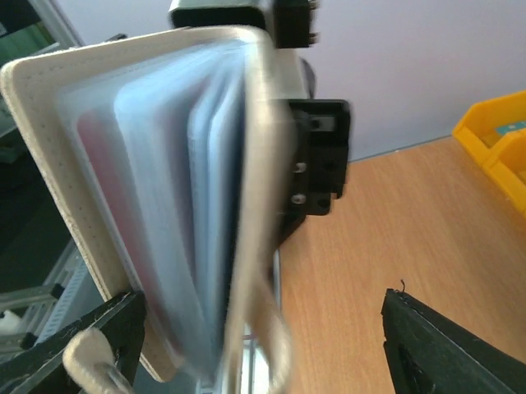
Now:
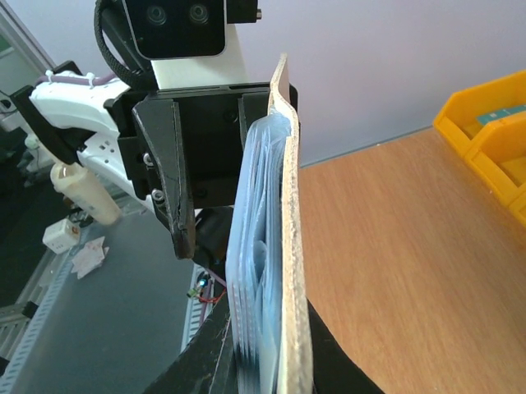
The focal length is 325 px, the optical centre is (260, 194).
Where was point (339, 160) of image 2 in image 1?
[358, 164]
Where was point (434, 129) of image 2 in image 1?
[453, 138]
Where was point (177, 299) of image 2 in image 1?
hidden
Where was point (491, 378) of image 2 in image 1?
hidden
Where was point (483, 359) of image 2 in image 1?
hidden
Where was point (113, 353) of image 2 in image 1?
hidden
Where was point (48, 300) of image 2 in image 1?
[73, 284]
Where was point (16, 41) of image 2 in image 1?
[62, 38]
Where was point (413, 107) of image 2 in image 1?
[433, 116]
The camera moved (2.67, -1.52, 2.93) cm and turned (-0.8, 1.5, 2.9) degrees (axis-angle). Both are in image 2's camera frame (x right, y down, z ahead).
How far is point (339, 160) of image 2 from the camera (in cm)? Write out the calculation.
Same point in image 1: (358, 164)
Lens distortion: small
With the camera's turn undone = (358, 164) rotated by (0.8, -1.5, -2.9) degrees = (347, 155)
Shift in x = 347 − 339 = 8 px, too small to triangulate
Depth by eye ≈ 69.2 cm
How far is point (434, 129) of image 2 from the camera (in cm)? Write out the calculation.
Same point in image 1: (453, 138)
Lens distortion: small
With the camera's turn undone = (453, 138) rotated by (0.8, -1.5, -2.9) degrees = (439, 125)
Shift in x = 439 − 434 = 5 px, too small to triangulate
Depth by eye ≈ 65.2 cm
